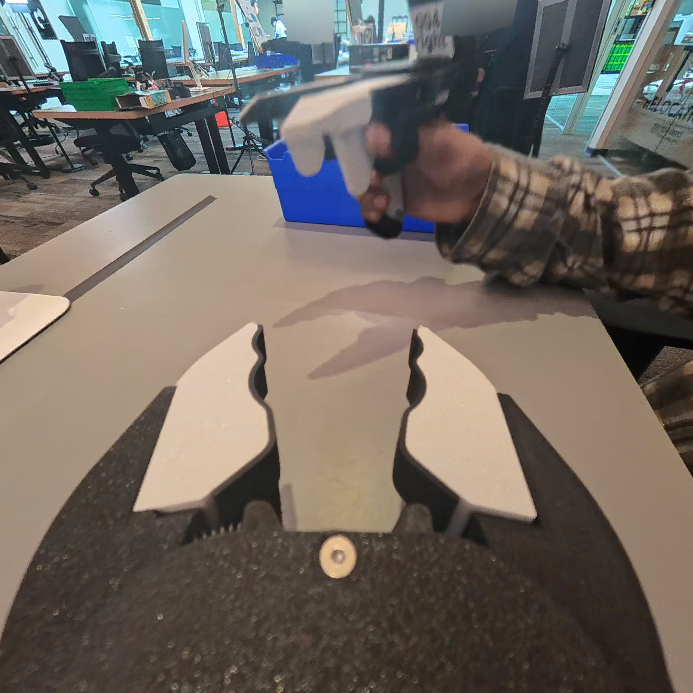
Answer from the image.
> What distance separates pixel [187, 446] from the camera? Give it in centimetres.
Close to 7.0 centimetres.
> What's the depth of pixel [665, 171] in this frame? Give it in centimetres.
About 27.3 centimetres.
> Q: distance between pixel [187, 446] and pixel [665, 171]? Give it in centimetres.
It comes to 41.7 centimetres.
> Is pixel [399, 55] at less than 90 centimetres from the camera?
No
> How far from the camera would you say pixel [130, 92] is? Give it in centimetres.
It's about 176.3 centimetres away.
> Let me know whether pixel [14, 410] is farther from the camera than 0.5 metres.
No
